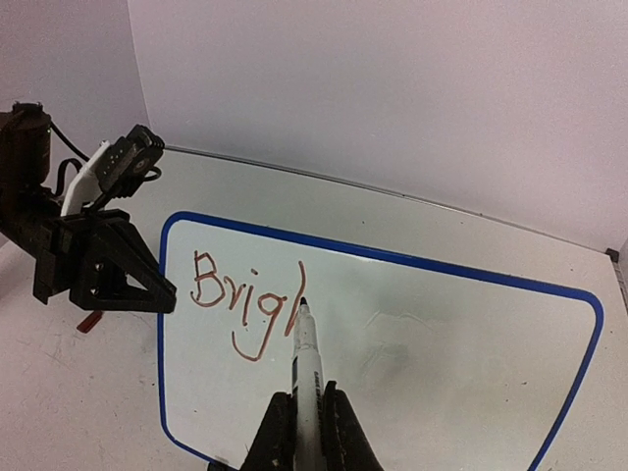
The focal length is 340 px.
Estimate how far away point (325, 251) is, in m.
0.204
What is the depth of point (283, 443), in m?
0.066
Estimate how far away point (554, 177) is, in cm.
46.7
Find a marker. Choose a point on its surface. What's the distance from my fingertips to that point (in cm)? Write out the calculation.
Where the fingertips would meet: pixel (313, 405), depth ≈ 9.4 cm
Marker: pixel (308, 363), depth ≈ 11.2 cm
Ahead = object depth - fingertip depth = 11.2 - 9.4 = 1.8 cm
Right of the fingertips ≈ -0.2 cm
Down from the fingertips ≈ -0.7 cm
Total distance = √(ahead² + right² + down²) = √(1.8² + (-0.2)² + (-0.7)²) = 1.9 cm
